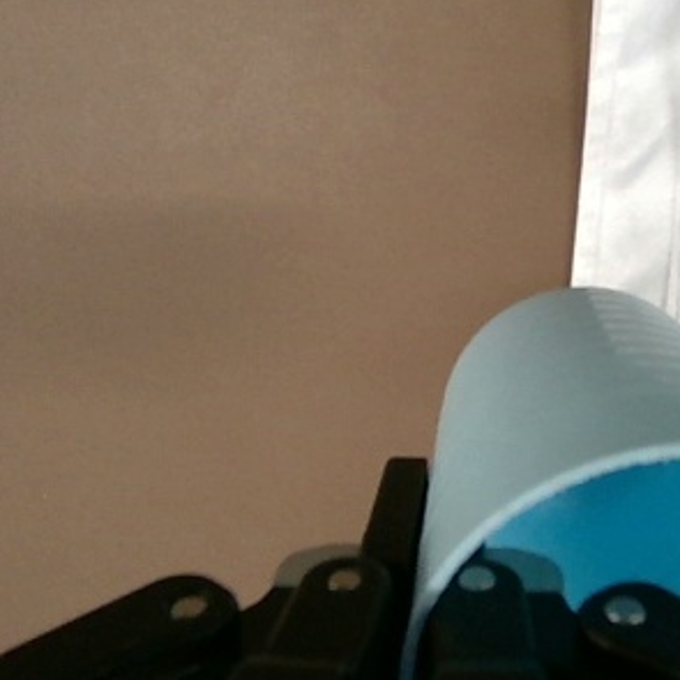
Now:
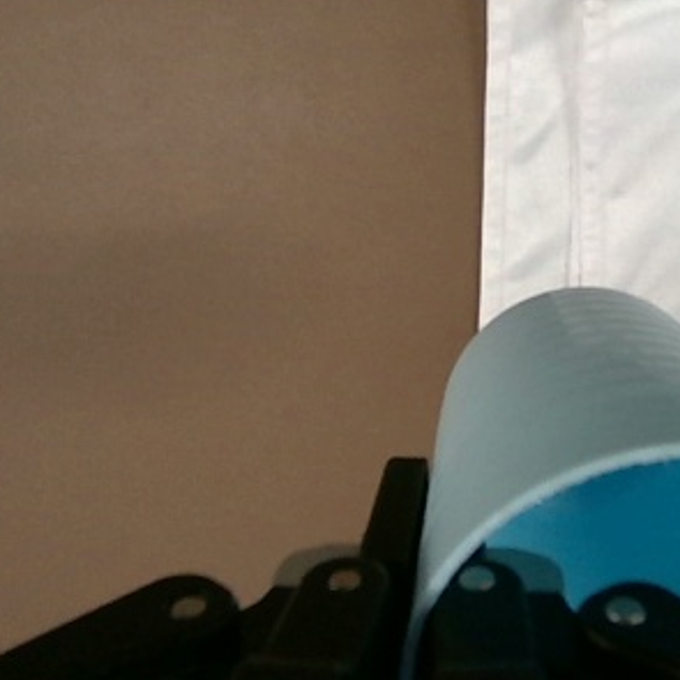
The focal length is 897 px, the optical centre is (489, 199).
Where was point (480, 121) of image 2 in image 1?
[578, 139]
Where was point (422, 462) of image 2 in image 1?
on the gripper
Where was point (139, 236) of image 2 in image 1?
[196, 246]
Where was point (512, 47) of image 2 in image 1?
[620, 61]
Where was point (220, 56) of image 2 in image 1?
[295, 53]
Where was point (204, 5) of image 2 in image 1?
out of view
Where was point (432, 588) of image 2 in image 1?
on the gripper
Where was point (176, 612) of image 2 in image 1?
on the gripper
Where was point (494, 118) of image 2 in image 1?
[594, 137]
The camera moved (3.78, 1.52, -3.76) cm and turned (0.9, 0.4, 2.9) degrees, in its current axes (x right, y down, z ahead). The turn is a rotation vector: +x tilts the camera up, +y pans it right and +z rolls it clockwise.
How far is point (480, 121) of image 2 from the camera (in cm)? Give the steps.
Same point in image 1: (578, 139)
Lens distortion: small
With the camera's turn undone = (578, 139) rotated by (-0.9, -0.4, -2.9) degrees = (569, 149)
Parallax in x = 569 - 480 = 89 px
Pixels from centre = 569 - 489 = 80 px
Depth = (focal length × move right - pixels from centre × move ahead) / parallax = (897 × 3.78 - 80 × (-3.76)) / 89 = (3390.66 - (-300.8)) / 89 = 3691.46 / 89 = 41.5 cm
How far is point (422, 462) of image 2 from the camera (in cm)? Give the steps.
Same point in image 1: it moves with the camera, so can't triangulate
Depth by eye ≈ 16.1 cm
